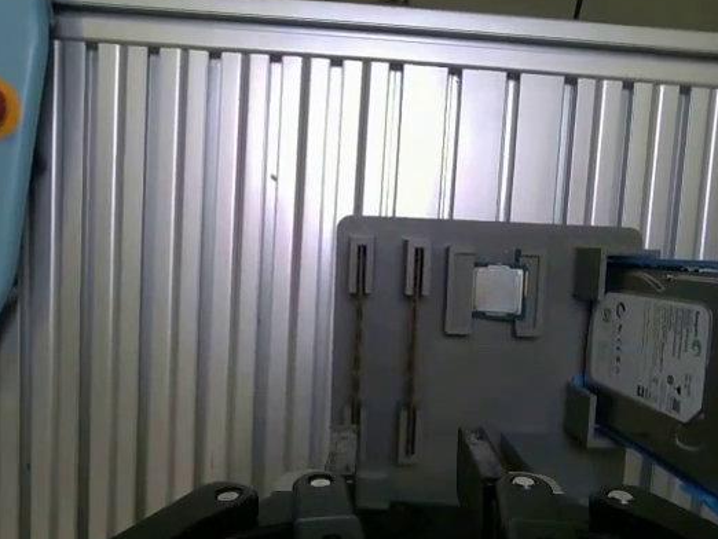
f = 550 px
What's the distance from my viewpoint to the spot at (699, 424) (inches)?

Close to 9.7in.

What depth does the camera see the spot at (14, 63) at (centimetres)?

I'd say 32.5cm.

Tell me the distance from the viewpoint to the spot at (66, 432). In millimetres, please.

Estimated at 369mm.

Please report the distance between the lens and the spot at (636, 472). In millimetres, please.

I'd say 376mm.

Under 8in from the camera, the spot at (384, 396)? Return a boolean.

False

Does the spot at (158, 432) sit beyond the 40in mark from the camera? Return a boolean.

False

